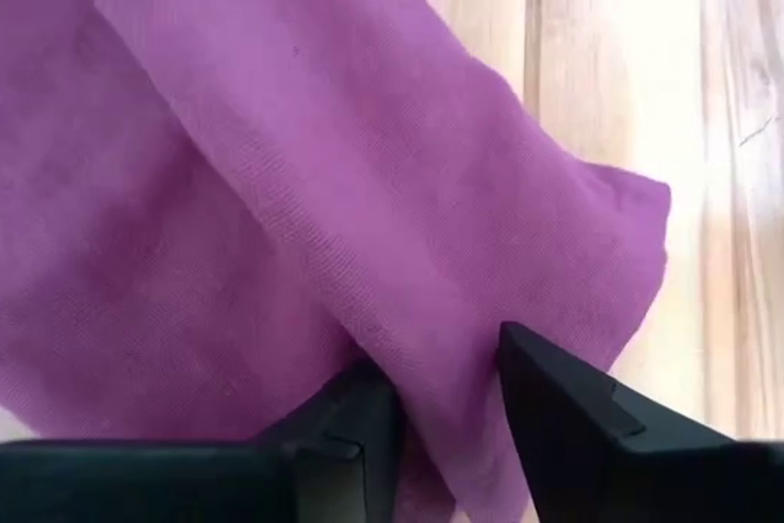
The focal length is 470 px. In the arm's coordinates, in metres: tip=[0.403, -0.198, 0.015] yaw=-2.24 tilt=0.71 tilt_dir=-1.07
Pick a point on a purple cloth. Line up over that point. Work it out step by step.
Purple cloth: pixel (254, 183)
Spot straight below the gripper: (449, 348)
Offset right in the picture: about -0.046 m
Offset up in the picture: about 0.030 m
Picture right, in the arm's axes = (cos(yaw), sin(yaw)) = (cos(-2.24), sin(-2.24)) = (-0.620, -0.784)
Picture up, in the arm's axes = (-sin(yaw), cos(yaw)) = (0.784, -0.620)
Move = offset right * picture right + offset up * picture up = -0.046 * (-0.620, -0.784) + 0.030 * (0.784, -0.620) = (0.052, 0.017) m
Goal = tip + move = (0.403, -0.198) + (0.052, 0.017) = (0.455, -0.181) m
Length of the move = sqrt(0.052^2 + 0.017^2) = 0.055 m
Lined up before moving (within 0.02 m)? 0.055 >= 0.02, so no
